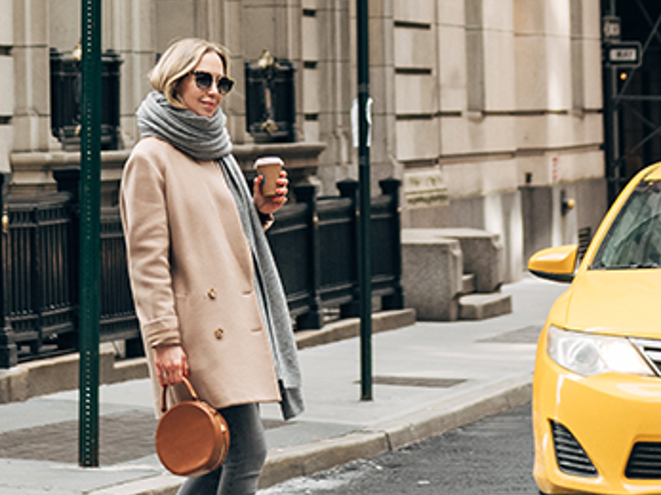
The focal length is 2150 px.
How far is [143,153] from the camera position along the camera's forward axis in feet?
21.6

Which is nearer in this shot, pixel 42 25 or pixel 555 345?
pixel 555 345

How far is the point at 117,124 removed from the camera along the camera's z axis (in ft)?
56.7

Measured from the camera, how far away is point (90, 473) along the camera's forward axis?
33.2 feet

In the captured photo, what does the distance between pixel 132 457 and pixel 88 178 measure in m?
1.52

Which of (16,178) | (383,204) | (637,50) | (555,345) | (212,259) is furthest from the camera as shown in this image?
(637,50)

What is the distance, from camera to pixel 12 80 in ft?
52.8

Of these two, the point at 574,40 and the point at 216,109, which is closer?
the point at 216,109

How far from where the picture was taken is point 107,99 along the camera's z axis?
17.0m

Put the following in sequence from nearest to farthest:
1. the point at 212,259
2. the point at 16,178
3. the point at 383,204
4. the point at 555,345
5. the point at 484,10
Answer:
the point at 212,259 → the point at 555,345 → the point at 16,178 → the point at 383,204 → the point at 484,10

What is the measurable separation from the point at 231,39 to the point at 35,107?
3.77m

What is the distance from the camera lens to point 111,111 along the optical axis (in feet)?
56.4

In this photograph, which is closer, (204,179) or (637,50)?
(204,179)

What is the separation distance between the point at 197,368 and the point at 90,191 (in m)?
3.65

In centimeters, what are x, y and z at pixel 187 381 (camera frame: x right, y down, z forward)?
(-43, 41, 650)

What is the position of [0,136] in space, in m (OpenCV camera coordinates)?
(-2.43, -0.82, 15.84)

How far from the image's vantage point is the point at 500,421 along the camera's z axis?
44.0ft

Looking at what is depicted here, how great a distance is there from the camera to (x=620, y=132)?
3845 cm

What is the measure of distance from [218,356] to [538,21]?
23.0m

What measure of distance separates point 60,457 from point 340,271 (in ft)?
26.6

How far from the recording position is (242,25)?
803 inches

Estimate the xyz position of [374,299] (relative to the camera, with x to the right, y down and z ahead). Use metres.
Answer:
(0.41, 0.48, 19.85)

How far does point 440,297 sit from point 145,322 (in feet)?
44.5
